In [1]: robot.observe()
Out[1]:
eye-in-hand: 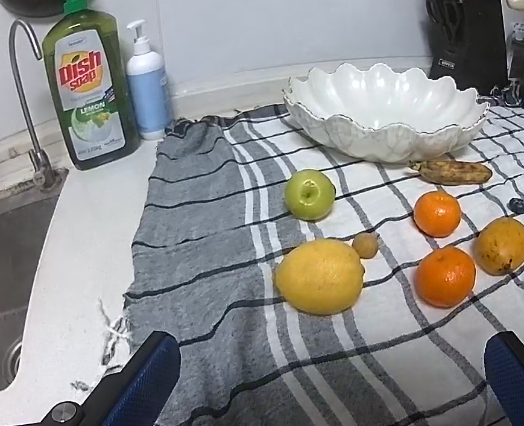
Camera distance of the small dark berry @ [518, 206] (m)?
0.331
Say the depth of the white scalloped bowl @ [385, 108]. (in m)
0.559
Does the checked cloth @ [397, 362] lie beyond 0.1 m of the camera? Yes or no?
yes
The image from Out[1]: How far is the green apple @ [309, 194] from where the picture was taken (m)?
0.342
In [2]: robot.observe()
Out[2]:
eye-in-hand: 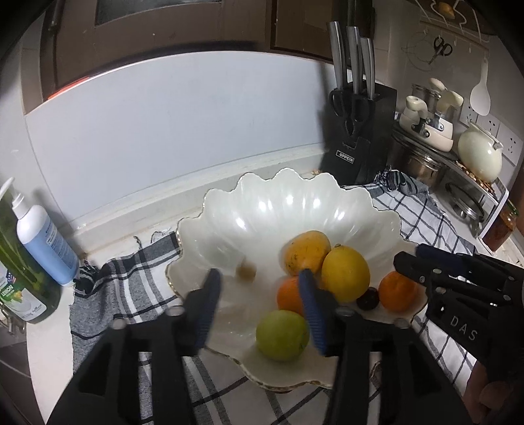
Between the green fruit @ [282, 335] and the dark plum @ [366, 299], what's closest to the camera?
green fruit
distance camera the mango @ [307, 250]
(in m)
0.221
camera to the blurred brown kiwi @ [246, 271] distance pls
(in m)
0.240
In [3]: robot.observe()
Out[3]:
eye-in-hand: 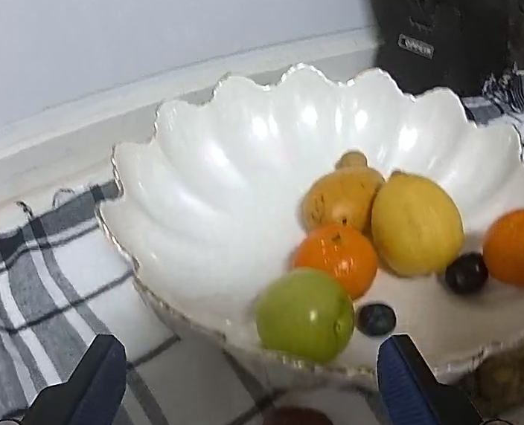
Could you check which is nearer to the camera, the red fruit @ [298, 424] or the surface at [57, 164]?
red fruit @ [298, 424]
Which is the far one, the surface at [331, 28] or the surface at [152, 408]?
surface at [331, 28]
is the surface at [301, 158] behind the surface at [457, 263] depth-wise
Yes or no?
yes
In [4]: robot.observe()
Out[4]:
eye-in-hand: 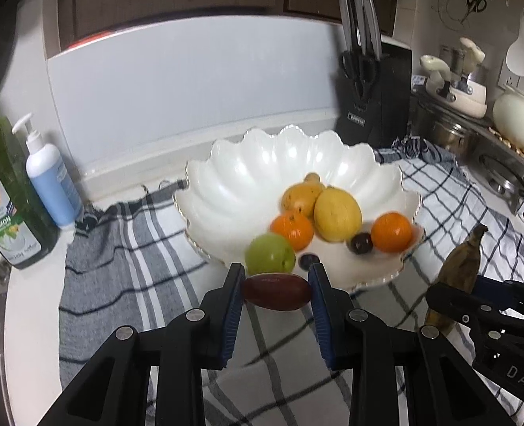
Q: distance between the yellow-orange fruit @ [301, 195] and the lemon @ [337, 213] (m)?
0.055
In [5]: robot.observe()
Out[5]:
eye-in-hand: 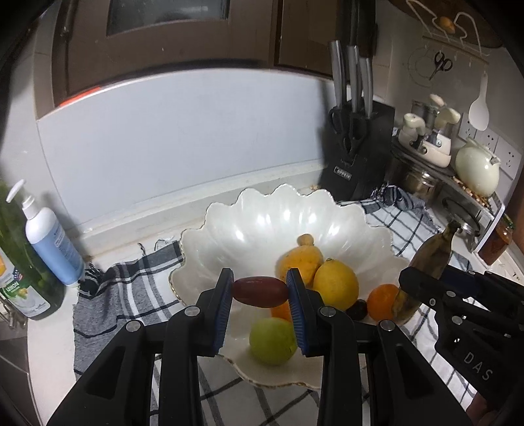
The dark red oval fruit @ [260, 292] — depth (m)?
0.109
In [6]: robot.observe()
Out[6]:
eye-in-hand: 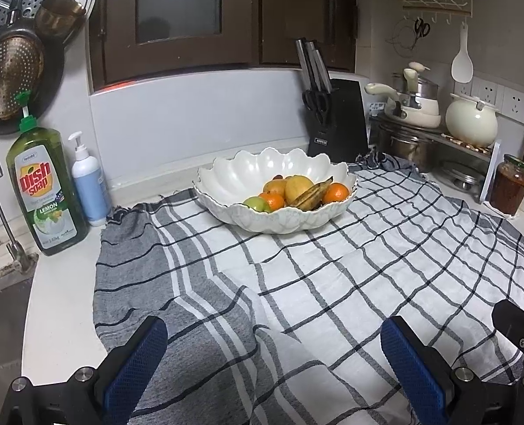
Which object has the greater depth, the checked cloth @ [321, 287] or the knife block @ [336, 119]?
knife block
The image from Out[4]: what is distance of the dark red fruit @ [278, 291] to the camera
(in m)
0.110
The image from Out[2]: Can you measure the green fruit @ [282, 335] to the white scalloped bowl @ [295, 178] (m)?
0.222
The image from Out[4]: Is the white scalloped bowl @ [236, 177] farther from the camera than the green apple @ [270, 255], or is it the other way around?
white scalloped bowl
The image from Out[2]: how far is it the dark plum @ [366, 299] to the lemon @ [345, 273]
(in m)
0.049
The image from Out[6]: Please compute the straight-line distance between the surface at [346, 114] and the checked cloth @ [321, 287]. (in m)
0.456
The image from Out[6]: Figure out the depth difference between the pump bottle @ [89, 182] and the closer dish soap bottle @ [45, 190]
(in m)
0.076
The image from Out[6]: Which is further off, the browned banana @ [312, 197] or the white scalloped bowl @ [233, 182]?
white scalloped bowl
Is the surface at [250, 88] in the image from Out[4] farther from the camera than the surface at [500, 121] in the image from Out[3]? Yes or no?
no
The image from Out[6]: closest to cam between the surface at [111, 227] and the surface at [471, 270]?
surface at [471, 270]
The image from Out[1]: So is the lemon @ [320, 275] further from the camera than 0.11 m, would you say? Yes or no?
yes
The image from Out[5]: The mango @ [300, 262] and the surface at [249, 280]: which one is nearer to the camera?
surface at [249, 280]
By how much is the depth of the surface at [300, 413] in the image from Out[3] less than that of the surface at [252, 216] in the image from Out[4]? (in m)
0.107
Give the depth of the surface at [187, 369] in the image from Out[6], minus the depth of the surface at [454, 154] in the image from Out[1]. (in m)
-0.229
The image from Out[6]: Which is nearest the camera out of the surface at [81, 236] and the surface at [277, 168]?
surface at [81, 236]
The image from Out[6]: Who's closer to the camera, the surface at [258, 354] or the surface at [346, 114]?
surface at [258, 354]
